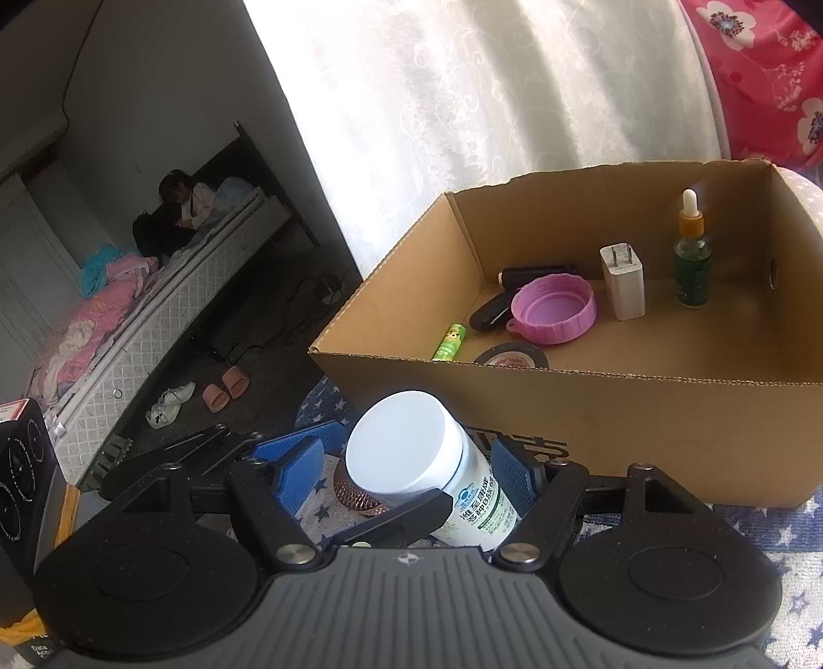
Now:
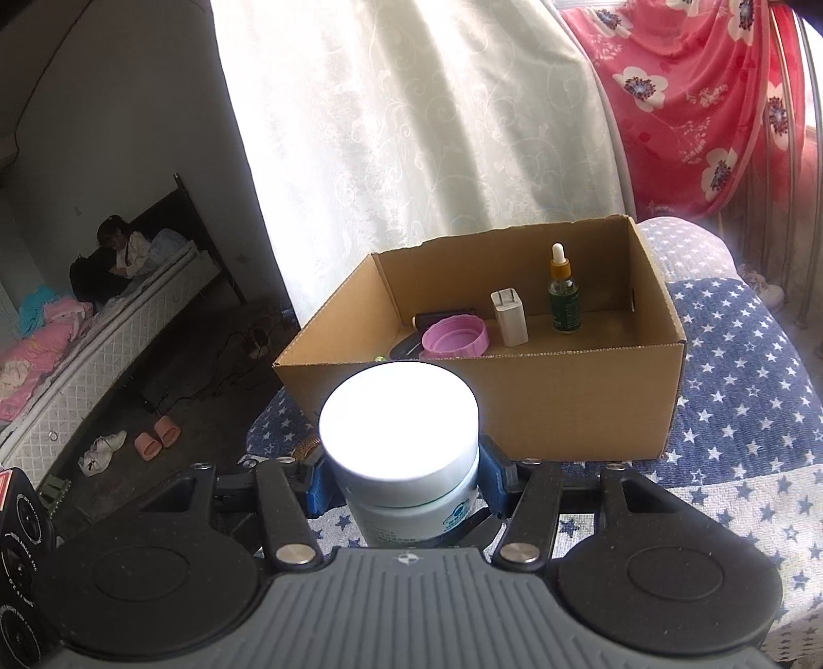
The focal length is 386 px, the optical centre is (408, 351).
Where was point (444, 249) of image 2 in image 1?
[539, 188]
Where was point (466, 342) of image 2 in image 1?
[568, 313]
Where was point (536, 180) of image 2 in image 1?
[626, 116]
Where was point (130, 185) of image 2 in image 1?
[189, 138]
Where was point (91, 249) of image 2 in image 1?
[155, 205]
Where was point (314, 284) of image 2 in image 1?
[378, 230]
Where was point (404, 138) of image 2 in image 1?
[477, 66]
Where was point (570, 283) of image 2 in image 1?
[702, 244]
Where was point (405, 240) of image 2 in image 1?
[486, 178]
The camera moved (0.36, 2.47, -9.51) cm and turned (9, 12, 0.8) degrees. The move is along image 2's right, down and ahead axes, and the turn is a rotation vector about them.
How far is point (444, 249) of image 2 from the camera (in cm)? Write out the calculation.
Same point in image 1: (539, 188)
Lens distortion: too large to triangulate
Estimated depth ≈ 43.1 cm
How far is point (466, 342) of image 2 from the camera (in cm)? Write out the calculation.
Same point in image 1: (568, 313)
Lens distortion: too large to triangulate
Estimated depth ≈ 42.6 cm
